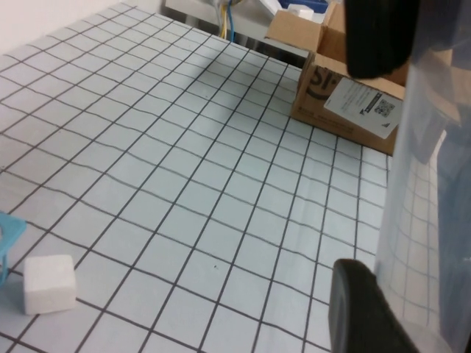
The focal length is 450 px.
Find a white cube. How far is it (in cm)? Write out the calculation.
Location: (49, 286)
Opposite edges: (47, 255), (51, 311)
Size in pixels = √((51 - 47)² + (311 - 255)²) = 56 px
True size ≈ 4.2 cm
Distance from the camera = focal length × true size / size in pixels = 450 × 4.2 / 56 = 33.8 cm
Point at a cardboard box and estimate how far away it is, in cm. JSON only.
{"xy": [324, 70], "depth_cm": 64.5}
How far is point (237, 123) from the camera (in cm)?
66.6
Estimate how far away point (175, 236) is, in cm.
44.4
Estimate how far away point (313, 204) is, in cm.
54.7
